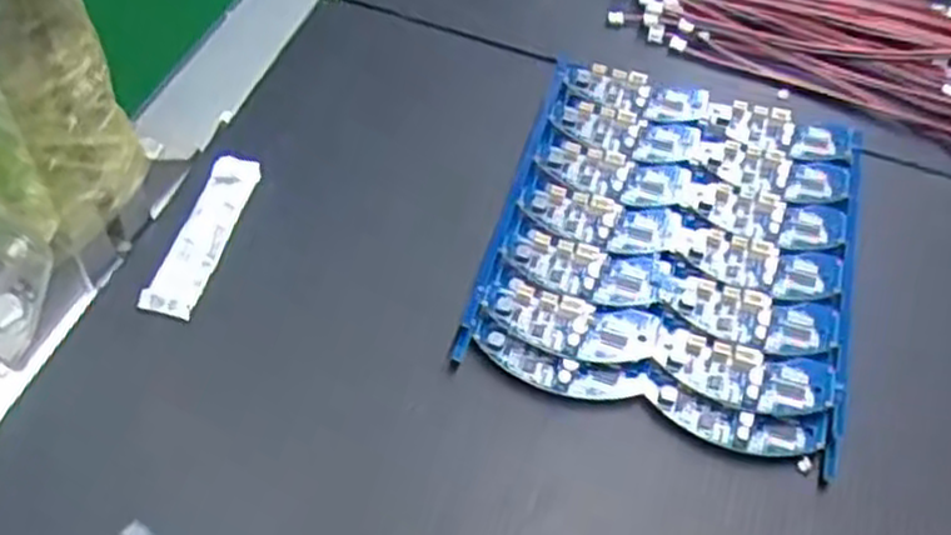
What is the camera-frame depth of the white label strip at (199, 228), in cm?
36.2
